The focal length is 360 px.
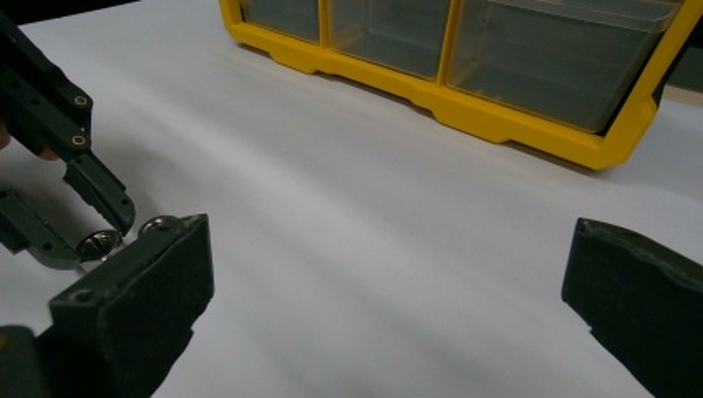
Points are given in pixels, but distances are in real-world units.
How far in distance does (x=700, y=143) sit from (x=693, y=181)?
55 millimetres

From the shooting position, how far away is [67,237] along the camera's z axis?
0.203 m

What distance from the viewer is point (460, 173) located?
0.801 feet

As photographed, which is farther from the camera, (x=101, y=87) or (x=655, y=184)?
(x=101, y=87)

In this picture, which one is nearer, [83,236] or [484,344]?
[484,344]

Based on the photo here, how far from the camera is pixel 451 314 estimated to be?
0.169m

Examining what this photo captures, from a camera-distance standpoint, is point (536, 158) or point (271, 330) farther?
point (536, 158)

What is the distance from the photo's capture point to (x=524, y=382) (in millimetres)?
146

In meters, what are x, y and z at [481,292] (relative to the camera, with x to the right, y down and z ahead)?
(0.064, 0.046, 0.177)

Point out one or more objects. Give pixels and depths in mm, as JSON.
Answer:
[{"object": "nut", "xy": [101, 244], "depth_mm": 169}]

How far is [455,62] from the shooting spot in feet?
0.875

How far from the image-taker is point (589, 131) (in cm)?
23.5

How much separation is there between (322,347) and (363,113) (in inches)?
7.82

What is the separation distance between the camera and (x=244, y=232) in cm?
20.6

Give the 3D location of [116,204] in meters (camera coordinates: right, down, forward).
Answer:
(-0.113, 0.003, 0.173)

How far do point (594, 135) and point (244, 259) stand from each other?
233 mm

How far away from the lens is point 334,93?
0.326 meters

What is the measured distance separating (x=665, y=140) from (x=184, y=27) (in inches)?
20.44
